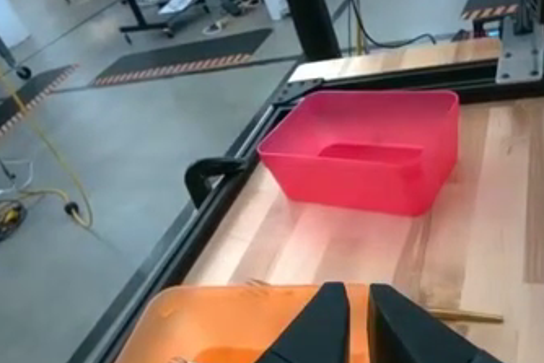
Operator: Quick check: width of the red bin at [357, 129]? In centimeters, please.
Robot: 19.8 centimeters
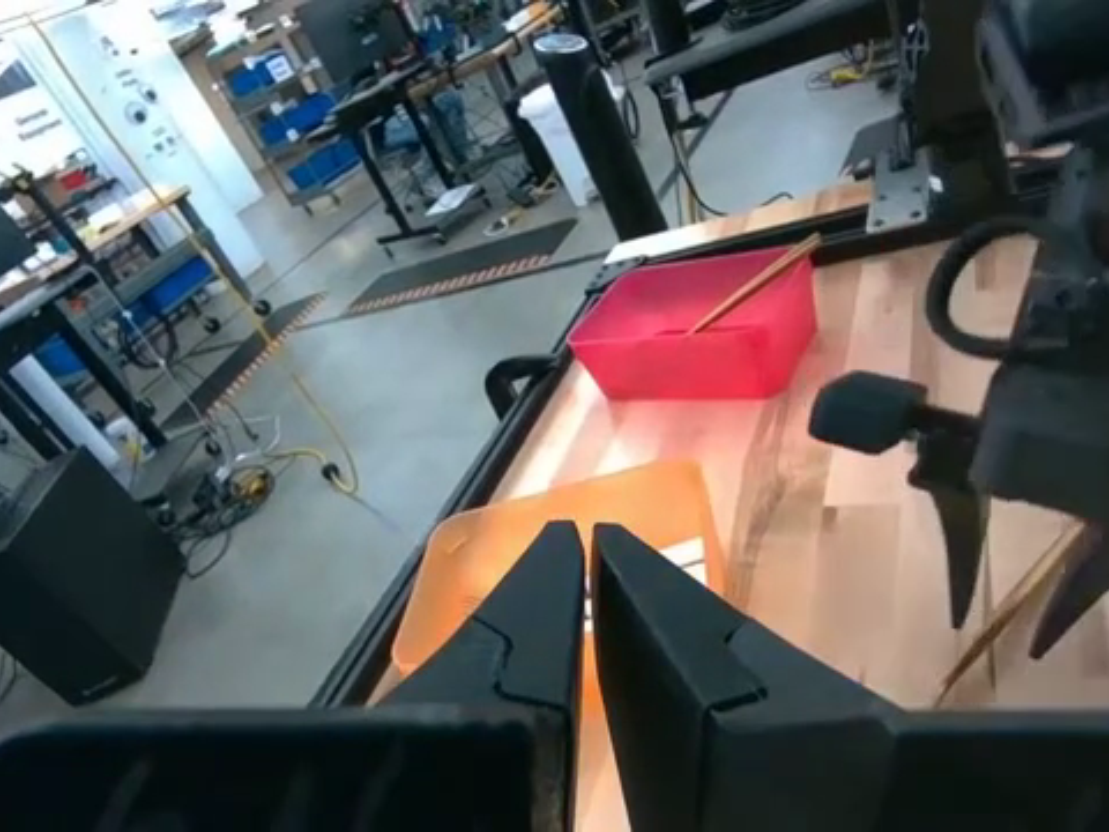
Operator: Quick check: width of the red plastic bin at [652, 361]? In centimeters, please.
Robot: 20.1 centimeters
